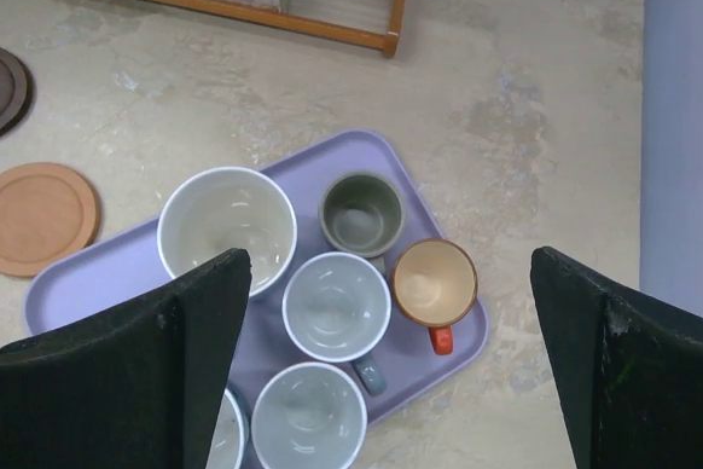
Going by the picture alone, is the lavender tray at (x=69, y=290) up or down from the light orange coaster at (x=48, y=204)? One word. down
Would a 20 cm advance along the gripper axis move the fingertips beyond the level of the lavender tray at (x=69, y=290)? Return a boolean. True
So in this frame, is the gripper off to the left or the right of the light orange coaster at (x=48, y=204)? right
